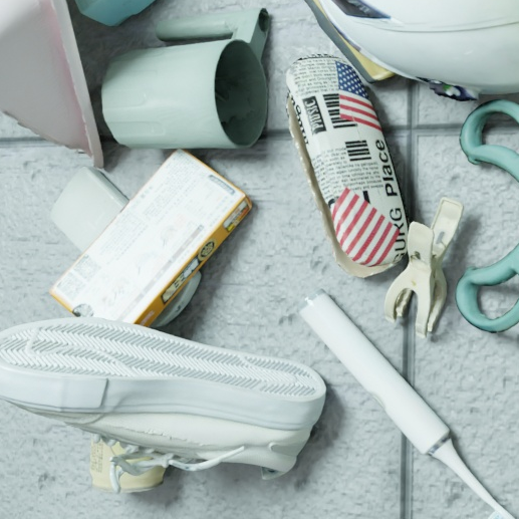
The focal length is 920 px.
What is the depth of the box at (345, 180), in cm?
66.1
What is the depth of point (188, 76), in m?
0.69
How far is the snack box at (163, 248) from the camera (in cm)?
71.6
